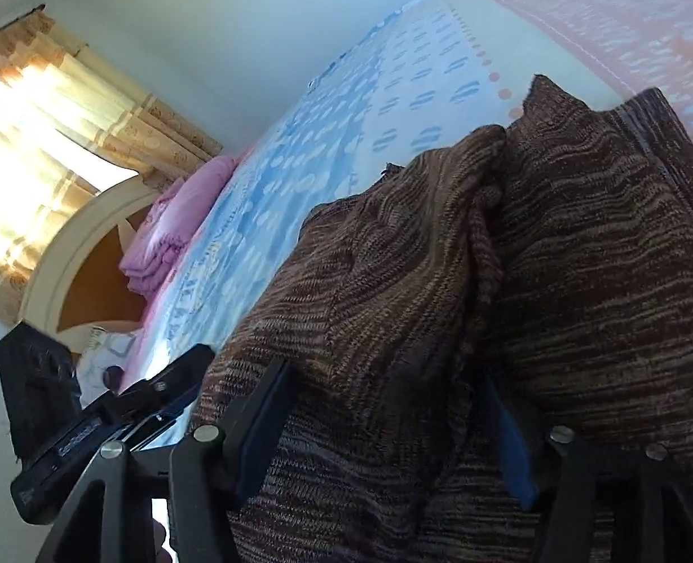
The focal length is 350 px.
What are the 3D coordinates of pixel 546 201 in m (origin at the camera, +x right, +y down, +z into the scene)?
(0.074, -0.030, 0.111)

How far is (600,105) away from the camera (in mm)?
130

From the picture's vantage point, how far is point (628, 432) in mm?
64

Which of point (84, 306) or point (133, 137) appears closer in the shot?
point (84, 306)

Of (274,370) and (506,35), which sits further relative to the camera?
(506,35)

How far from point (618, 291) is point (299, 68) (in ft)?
7.462

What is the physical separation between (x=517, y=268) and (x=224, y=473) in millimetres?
109

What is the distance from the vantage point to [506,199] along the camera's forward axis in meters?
0.122

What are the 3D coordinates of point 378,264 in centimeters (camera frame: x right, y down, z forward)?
(1.1, -0.6, 11.9)

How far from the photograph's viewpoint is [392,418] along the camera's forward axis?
95 mm

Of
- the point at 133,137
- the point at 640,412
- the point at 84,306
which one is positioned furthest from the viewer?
the point at 133,137

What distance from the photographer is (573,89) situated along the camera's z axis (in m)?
0.152

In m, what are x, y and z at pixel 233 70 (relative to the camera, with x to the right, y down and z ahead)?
(-0.784, -1.382, 1.911)

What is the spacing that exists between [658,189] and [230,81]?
8.123ft

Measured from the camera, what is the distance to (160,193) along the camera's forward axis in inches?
58.78

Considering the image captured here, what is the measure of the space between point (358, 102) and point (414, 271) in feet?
1.425

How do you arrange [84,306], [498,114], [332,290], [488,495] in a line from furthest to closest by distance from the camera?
1. [84,306]
2. [498,114]
3. [332,290]
4. [488,495]

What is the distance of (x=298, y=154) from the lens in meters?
0.554

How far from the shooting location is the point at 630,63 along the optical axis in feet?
0.400

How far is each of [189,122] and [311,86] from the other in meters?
1.020

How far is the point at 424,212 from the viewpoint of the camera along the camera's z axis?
4.81 inches

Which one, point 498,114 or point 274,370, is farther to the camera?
point 498,114

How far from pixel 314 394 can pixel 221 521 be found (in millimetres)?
58
